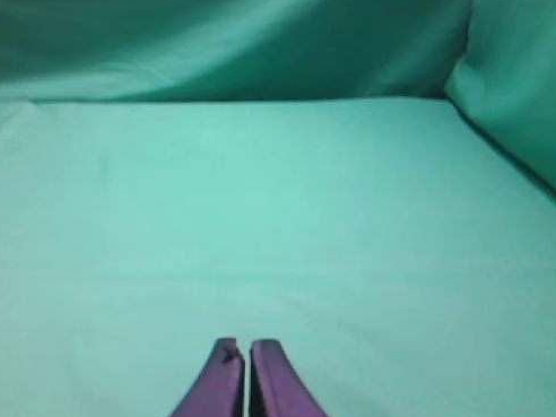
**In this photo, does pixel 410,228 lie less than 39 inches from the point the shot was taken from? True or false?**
true

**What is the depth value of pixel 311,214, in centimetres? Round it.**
48 centimetres

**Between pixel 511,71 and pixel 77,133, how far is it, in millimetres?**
472 millimetres

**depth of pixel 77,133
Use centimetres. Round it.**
63 centimetres

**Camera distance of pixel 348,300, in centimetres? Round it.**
39 centimetres

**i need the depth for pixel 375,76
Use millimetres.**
717 millimetres

